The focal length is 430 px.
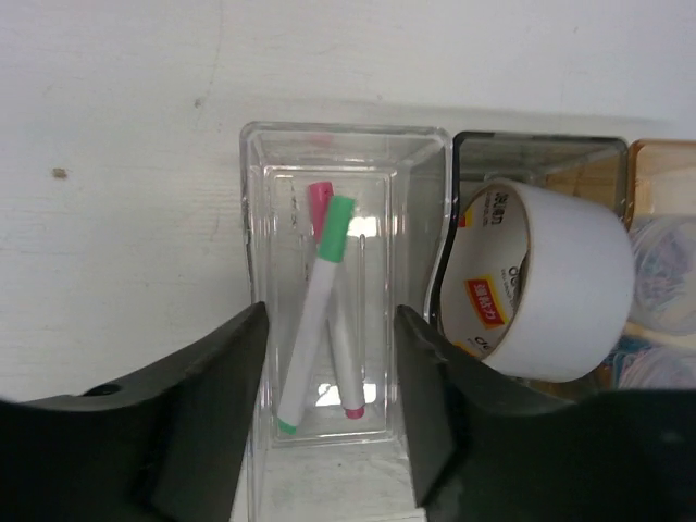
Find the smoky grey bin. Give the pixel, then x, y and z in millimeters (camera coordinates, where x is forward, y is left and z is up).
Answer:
(545, 147), at (178, -83, 51)

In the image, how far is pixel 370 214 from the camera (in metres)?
0.226

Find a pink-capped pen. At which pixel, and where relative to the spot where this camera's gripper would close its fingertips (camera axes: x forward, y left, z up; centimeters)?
[348,371], offset (8.0, -0.6, -3.9)

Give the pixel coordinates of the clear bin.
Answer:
[348,133]

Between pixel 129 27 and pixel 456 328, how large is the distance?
216mm

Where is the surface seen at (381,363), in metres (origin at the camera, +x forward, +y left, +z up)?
(0.234, -0.018, -0.053)

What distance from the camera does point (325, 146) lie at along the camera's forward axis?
17.5cm

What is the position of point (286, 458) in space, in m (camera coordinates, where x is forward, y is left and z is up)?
(0.226, 0.033, -0.102)

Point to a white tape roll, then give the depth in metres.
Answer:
(554, 284), 0.152 metres

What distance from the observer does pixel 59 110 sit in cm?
19.7

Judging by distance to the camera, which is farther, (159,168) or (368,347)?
(368,347)

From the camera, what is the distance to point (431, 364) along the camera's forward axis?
0.300 ft

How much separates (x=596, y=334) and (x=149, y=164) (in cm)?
20.9

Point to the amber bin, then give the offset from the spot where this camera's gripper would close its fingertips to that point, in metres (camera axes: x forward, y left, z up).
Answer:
[663,163], offset (0.038, -0.147, 0.063)

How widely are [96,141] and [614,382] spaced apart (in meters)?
0.279

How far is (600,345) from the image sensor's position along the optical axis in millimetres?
160

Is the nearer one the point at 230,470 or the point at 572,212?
the point at 230,470

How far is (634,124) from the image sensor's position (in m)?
0.251

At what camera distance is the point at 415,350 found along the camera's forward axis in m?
0.101

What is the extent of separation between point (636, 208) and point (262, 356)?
0.551 ft

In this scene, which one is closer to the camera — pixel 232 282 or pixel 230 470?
pixel 230 470

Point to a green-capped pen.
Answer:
[310, 348]

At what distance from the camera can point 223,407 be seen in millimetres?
95
